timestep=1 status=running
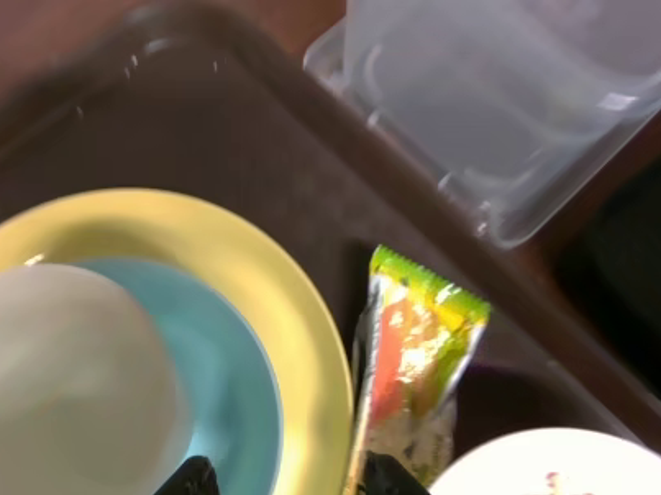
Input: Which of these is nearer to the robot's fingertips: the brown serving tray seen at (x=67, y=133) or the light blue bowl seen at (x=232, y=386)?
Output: It's the light blue bowl that's closer.
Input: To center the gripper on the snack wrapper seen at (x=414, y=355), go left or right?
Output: Right, as far as I can tell.
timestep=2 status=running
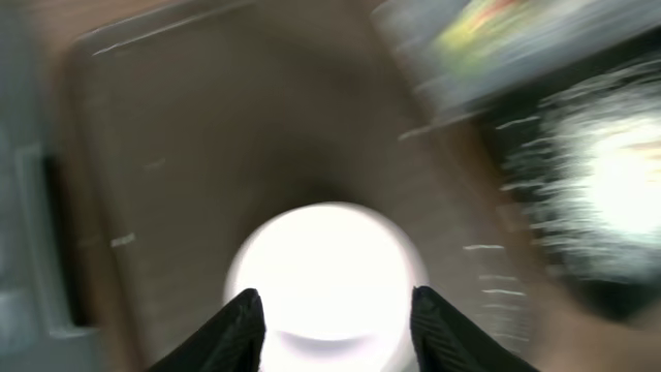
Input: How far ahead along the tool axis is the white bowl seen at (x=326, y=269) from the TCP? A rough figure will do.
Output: 14 centimetres or so.
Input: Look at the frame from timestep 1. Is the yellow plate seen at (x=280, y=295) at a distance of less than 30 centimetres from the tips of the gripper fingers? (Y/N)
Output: Y
